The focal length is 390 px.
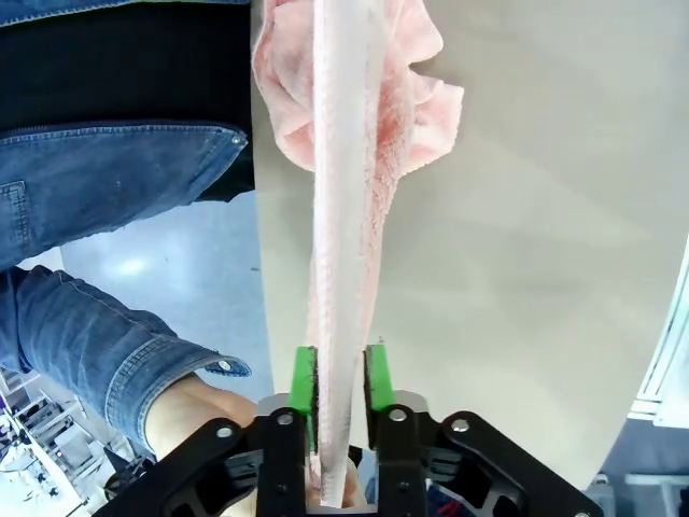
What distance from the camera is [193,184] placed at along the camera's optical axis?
47.4 centimetres

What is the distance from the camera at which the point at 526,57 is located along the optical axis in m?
0.362

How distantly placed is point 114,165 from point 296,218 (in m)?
0.268

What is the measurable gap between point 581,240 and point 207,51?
0.508 metres

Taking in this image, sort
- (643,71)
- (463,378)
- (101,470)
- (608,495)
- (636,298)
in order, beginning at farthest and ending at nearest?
(101,470) → (608,495) → (463,378) → (636,298) → (643,71)

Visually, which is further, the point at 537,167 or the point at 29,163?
the point at 537,167

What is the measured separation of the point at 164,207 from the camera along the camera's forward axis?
469mm

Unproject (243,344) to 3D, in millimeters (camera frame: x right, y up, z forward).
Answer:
(-532, -425, 2008)

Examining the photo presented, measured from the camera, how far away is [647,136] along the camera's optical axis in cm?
33.0

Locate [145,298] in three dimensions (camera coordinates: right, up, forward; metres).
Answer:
(-1.261, -0.220, 2.268)

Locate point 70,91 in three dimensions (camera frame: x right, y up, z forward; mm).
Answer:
(-256, 162, 276)

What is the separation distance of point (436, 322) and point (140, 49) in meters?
0.495

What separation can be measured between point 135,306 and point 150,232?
25.30 inches

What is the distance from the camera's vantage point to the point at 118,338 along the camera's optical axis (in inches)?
10.68

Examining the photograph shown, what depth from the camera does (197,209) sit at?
1822mm

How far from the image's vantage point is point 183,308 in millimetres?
2128

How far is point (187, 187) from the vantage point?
469mm

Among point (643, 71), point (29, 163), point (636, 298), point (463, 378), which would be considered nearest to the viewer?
point (29, 163)

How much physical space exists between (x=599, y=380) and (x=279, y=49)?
630 mm

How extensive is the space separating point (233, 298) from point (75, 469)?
12.601 feet

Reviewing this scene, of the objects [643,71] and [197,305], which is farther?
[197,305]

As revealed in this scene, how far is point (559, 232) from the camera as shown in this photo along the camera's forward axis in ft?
1.355
